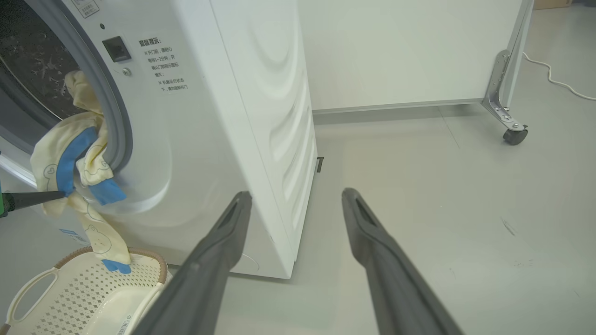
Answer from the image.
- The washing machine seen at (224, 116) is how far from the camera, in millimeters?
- 227 millimetres
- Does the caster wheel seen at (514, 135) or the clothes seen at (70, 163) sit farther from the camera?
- the caster wheel
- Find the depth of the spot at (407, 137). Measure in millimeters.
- 719 millimetres
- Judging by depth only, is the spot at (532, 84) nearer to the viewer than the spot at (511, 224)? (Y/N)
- N
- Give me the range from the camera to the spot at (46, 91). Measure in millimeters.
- 402 millimetres
